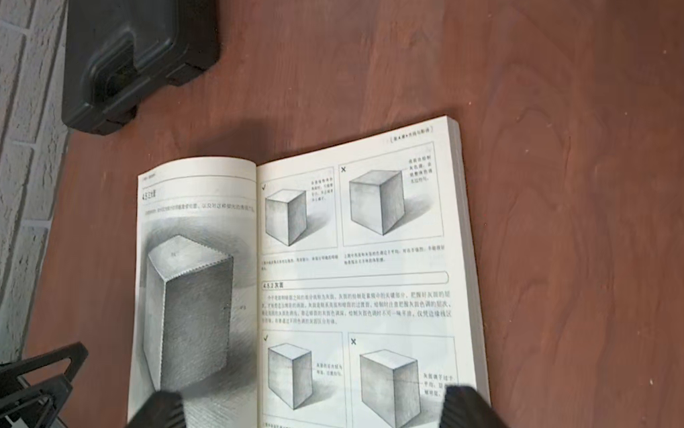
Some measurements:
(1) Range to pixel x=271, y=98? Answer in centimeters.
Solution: 41.5
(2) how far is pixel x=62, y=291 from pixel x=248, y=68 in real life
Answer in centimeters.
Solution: 41.1
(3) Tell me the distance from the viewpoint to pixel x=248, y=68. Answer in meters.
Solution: 0.438
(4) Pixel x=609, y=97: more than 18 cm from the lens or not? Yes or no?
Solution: Yes.
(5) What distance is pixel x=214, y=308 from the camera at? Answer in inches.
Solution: 14.2
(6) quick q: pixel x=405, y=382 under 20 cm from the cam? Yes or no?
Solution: No.
